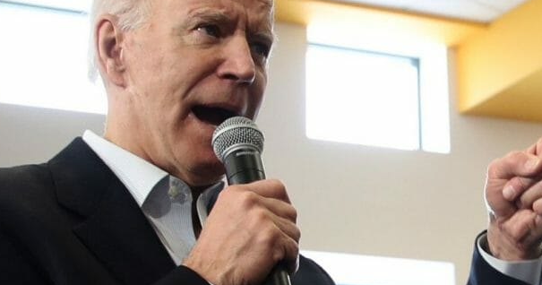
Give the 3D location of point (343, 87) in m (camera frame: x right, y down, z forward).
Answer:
(0.42, -0.32, 6.94)

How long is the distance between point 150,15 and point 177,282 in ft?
2.17

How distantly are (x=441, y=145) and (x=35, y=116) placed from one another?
2.34m

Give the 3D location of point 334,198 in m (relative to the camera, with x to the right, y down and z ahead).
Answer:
(0.34, 0.30, 6.35)

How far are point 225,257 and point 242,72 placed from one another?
1.42 feet

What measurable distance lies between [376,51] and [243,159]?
5.50 metres

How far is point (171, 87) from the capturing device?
73.3 inches

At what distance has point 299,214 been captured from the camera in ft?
20.1

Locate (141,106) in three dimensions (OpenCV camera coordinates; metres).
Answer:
(-0.21, -0.06, 1.94)

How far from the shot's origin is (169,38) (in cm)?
191

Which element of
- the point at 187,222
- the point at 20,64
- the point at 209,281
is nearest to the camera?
the point at 209,281

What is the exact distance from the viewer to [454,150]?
6770mm

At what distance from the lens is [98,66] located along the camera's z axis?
2.11 meters

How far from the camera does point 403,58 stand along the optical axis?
7167mm

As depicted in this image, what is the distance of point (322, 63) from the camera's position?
6.93m

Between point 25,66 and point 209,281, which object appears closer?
point 209,281

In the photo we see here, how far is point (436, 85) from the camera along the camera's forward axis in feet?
23.0

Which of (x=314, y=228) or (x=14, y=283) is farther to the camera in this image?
(x=314, y=228)

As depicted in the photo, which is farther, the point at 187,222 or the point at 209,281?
the point at 187,222

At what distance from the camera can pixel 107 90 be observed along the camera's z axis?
6.83ft

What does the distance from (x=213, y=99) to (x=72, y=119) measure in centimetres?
426

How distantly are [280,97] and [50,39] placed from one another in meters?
1.26

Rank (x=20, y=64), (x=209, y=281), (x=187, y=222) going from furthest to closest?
(x=20, y=64)
(x=187, y=222)
(x=209, y=281)
